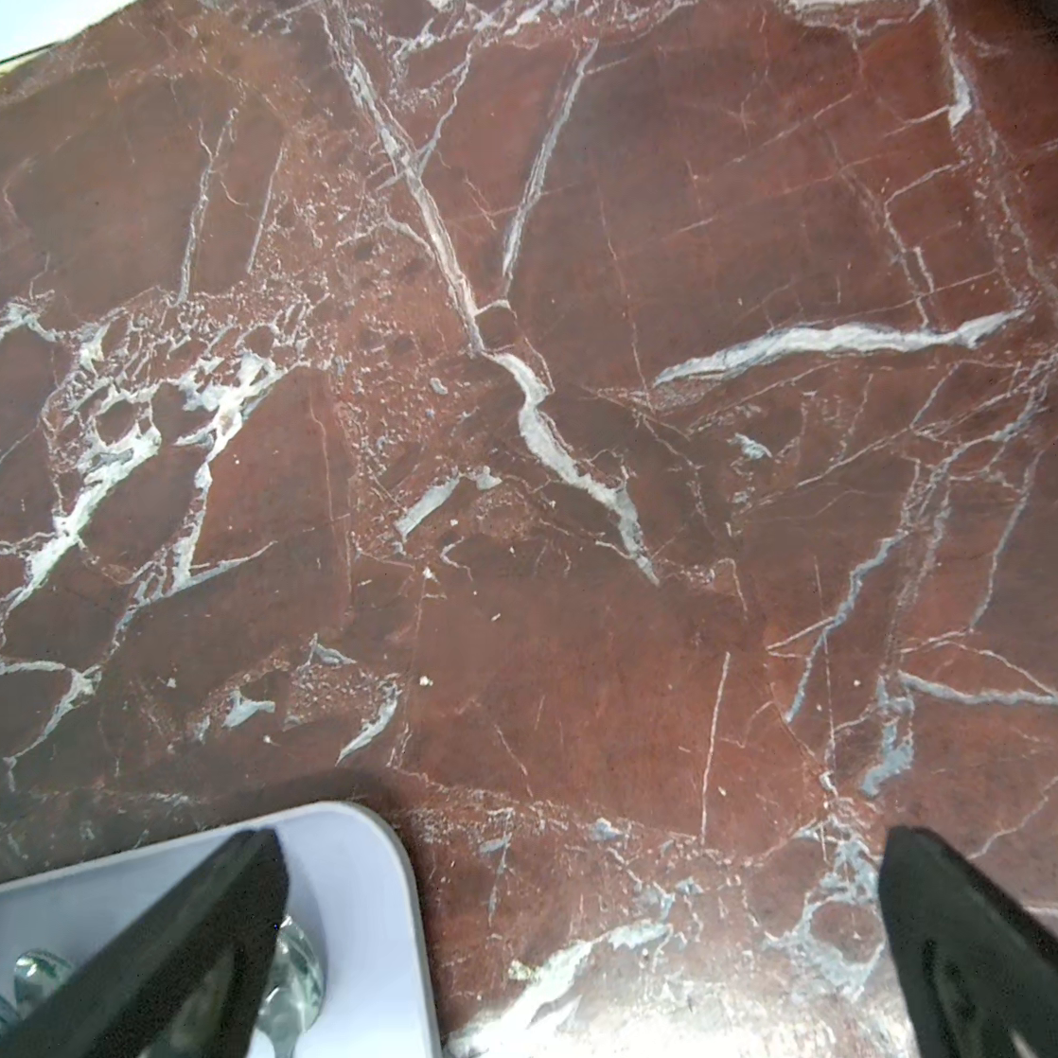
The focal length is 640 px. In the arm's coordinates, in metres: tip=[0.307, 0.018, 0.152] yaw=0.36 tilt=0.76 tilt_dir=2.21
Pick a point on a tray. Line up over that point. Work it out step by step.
Tray: pixel (64, 911)
Where the gripper would land: (677, 758)
Gap right in the picture ≈ -0.263 m
Gap up in the picture ≈ -0.069 m
Picture right, in the arm's axes = (cos(yaw), sin(yaw)) = (cos(0.36), sin(0.36)) = (0.936, 0.352)
Picture up, in the arm's axes = (-sin(yaw), cos(yaw)) = (-0.352, 0.936)
Move = gap right × picture right + gap up × picture up = -0.263 × (0.936, 0.352) + (-0.069) × (-0.352, 0.936) = (-0.222, -0.157) m
Target = tip + move = (0.307, 0.018) + (-0.222, -0.157) = (0.085, -0.139) m
Distance to move = √((-0.222)² + (-0.157)²) = 0.272 m
Lined up already (within 0.02 m)? 0.272 ≥ 0.02, so no
